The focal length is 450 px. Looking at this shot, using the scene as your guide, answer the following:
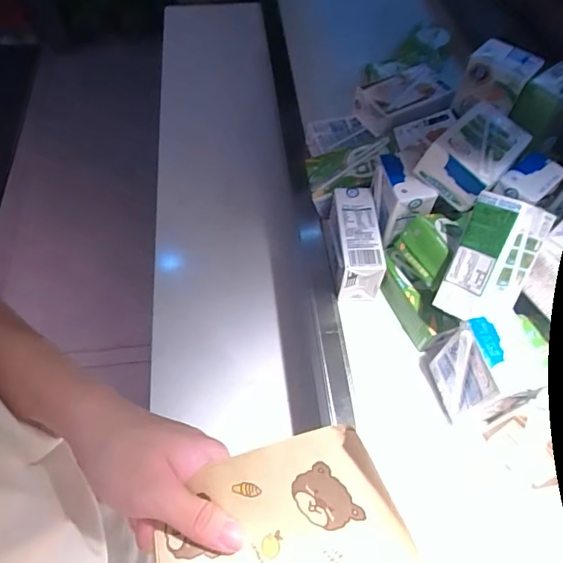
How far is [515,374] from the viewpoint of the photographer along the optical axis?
0.357m

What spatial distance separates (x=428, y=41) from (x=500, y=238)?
1.548 feet

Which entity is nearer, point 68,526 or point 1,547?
point 1,547

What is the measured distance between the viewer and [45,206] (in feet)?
6.429

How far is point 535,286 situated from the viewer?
1.335ft

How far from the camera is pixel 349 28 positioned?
1033mm

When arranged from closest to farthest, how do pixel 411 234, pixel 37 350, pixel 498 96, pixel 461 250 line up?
1. pixel 37 350
2. pixel 461 250
3. pixel 411 234
4. pixel 498 96

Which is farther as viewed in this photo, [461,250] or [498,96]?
[498,96]

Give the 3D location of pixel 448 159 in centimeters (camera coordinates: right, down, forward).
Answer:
(15.0, -10.9, 40.3)

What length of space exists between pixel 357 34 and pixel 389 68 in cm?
51.4

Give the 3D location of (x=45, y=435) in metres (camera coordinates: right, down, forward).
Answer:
(-0.156, 0.102, 0.297)

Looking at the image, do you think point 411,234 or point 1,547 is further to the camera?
point 411,234

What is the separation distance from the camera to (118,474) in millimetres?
240

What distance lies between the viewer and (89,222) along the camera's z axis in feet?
6.470

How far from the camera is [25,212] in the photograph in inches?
76.71

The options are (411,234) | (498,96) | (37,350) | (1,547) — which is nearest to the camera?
(1,547)

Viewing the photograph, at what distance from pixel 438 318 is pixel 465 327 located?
2.56 inches

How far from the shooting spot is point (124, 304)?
1974 mm

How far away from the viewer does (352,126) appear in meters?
0.577

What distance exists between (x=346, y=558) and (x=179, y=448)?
0.109 m

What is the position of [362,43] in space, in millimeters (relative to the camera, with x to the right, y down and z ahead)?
(196, -576, 1086)

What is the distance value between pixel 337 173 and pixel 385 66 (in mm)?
219

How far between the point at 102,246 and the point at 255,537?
6.276 ft
